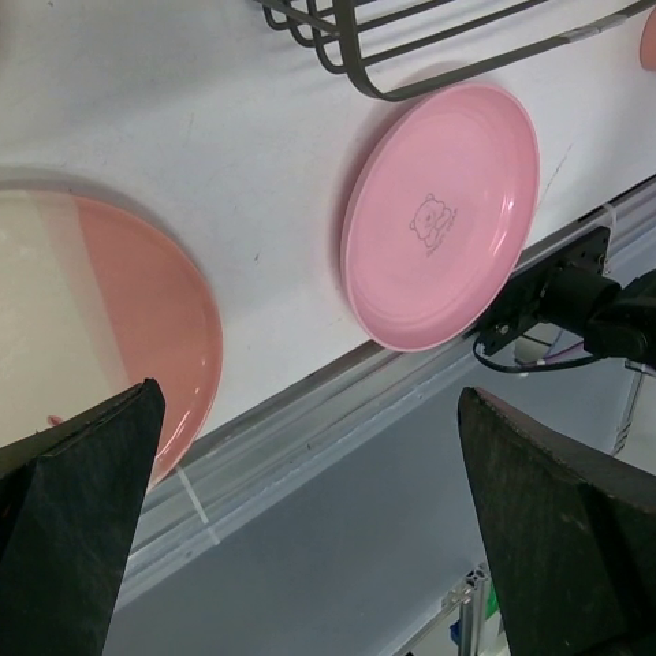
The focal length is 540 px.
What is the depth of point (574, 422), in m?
0.794
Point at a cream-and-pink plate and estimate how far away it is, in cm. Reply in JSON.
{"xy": [41, 301], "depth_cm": 26.1}
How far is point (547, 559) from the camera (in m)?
0.089
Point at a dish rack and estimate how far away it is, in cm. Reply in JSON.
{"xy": [339, 28], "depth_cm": 18.3}
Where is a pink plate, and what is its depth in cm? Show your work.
Pixel: (443, 201)
Edges: (382, 343), (497, 89)
Size in pixels = sqrt((497 - 382)^2 + (343 - 89)^2) = 279 px
Physical size: about 19.6 cm
Distance from the camera = focal length * physical size / size in pixels = 540 * 19.6 / 279 = 37.9 cm
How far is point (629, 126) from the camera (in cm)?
53.5
